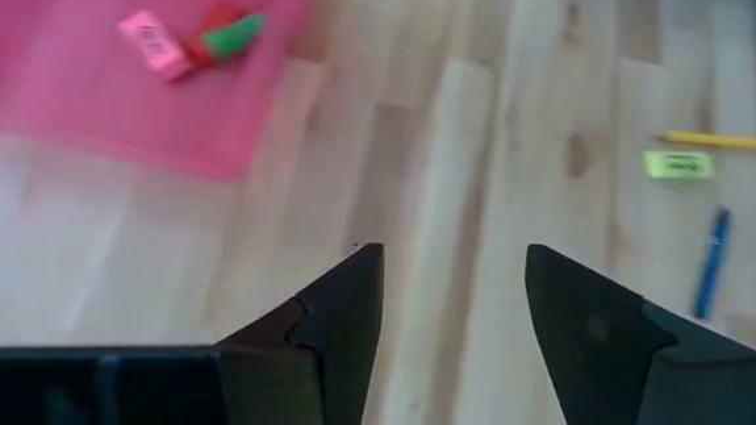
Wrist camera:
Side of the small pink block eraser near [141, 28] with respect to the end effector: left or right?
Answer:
left
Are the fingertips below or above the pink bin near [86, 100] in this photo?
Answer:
Below
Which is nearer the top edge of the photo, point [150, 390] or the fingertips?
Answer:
The fingertips
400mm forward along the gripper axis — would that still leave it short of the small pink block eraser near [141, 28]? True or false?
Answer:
False
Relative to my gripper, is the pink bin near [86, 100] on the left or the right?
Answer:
left
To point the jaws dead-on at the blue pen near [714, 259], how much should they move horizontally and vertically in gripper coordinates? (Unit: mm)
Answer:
right by 200, down by 95
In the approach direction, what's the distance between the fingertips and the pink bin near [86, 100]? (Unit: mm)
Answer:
180
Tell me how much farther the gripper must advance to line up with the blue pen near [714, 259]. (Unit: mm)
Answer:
175
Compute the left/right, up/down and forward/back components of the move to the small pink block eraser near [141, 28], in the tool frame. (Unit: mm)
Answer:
left by 201, up by 62, forward by 207
